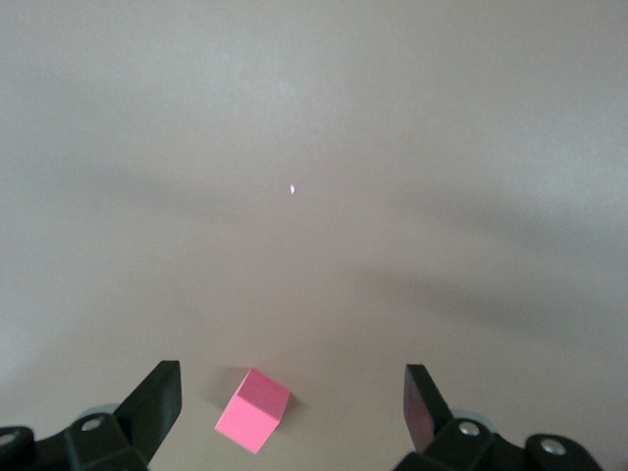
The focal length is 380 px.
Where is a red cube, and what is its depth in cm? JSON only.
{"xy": [253, 410], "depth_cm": 44.3}
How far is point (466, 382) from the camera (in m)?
0.458
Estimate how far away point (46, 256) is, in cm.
49.0
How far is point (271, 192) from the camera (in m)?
0.432
